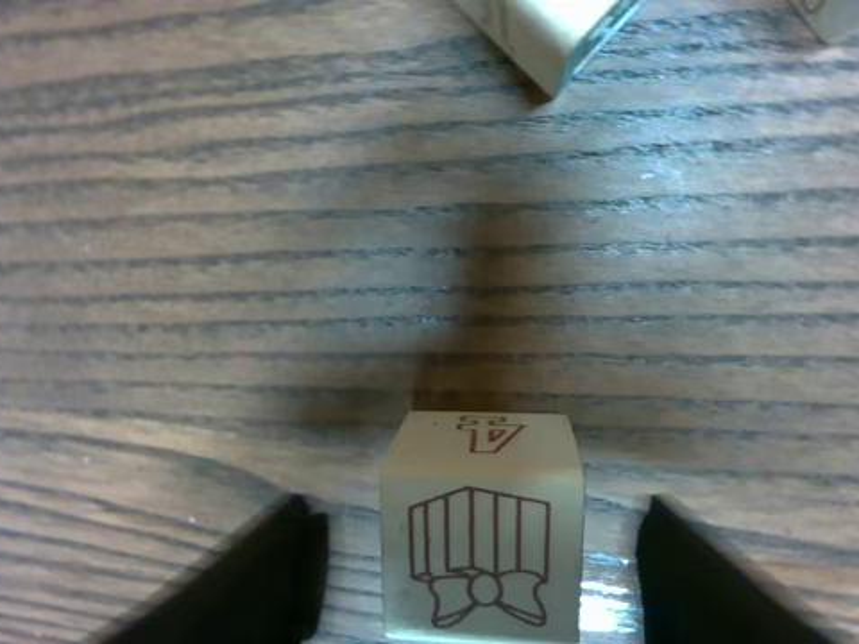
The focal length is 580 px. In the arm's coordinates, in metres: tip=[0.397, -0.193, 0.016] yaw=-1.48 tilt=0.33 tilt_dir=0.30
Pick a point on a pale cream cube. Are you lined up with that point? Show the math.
Pale cream cube: at (478, 555)
Spot straight below the gripper: (455, 529)
Gap right in the image ≈ 0.004 m
Gap up in the image ≈ 0.001 m
Image right, in the arm's axes = (cos(yaw), sin(yaw)) = (cos(-1.48), sin(-1.48)) = (0.091, -0.996)
Image up, in the arm's axes = (-sin(yaw), cos(yaw)) = (0.996, 0.091)
Move = gap right × image right + gap up × image up = 0.004 × (0.091, -0.996) + 0.001 × (0.996, 0.091) = (0.001, -0.004) m
Goal = tip + move = (0.397, -0.193) + (0.001, -0.004) = (0.398, -0.197) m
Distance to move = √(0.001² + (-0.004)²) = 0.004 m
Lined up (within 0.02 m)? 0.004 < 0.02, so yes
